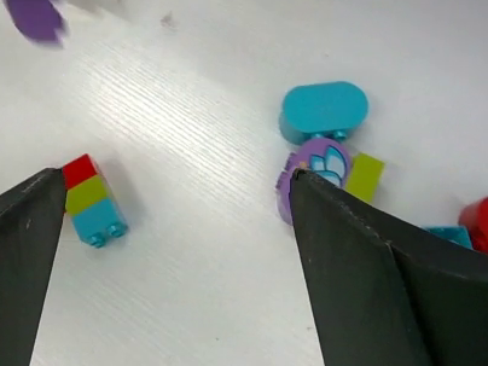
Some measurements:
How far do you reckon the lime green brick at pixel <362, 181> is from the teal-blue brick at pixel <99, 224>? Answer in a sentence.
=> The distance is about 0.185 meters.
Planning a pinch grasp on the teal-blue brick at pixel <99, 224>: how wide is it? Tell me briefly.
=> Best guess: 0.033 meters.
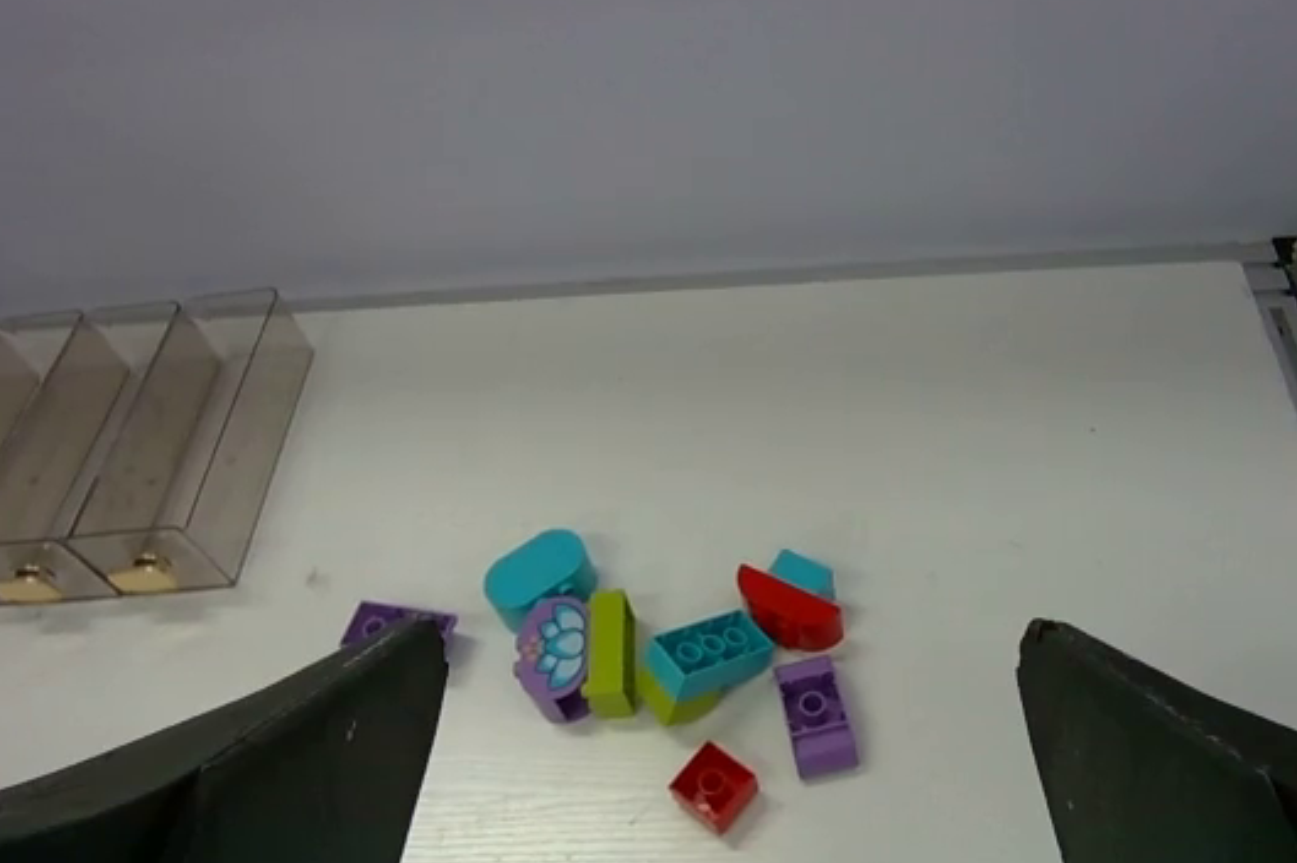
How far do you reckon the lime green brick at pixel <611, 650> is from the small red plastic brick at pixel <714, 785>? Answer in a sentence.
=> The distance is about 0.090 meters.
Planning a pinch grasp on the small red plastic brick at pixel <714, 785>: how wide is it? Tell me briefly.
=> Best guess: 0.036 meters.
